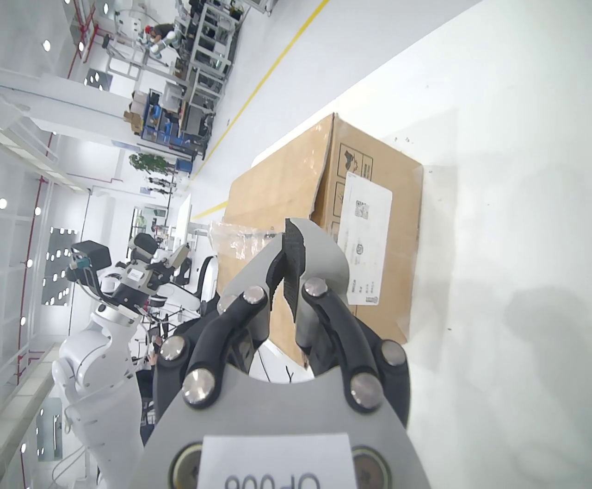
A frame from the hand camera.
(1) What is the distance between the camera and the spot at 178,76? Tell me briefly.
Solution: It's about 4.75 metres away.
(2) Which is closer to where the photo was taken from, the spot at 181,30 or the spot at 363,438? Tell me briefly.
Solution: The spot at 363,438 is nearer.
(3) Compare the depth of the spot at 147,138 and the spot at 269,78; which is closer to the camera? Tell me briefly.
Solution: The spot at 269,78 is nearer.
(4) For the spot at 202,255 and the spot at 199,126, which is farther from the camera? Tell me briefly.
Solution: The spot at 199,126 sits farther back.
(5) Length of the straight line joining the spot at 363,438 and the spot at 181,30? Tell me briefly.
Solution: approx 5.98 metres
